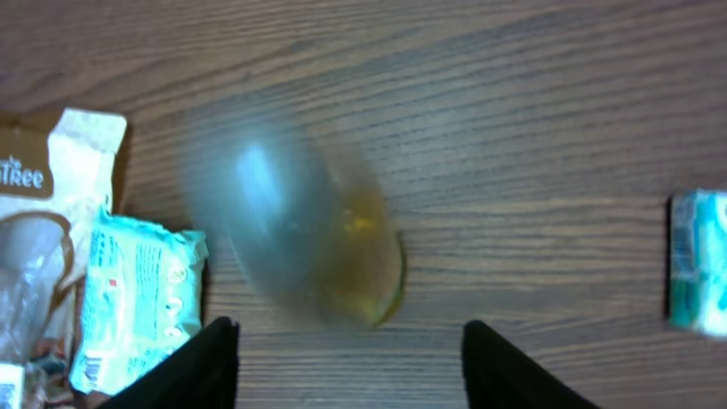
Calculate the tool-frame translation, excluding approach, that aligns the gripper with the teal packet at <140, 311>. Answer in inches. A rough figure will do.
5 in to the left; 3 in down
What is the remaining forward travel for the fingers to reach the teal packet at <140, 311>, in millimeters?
Approx. 102 mm
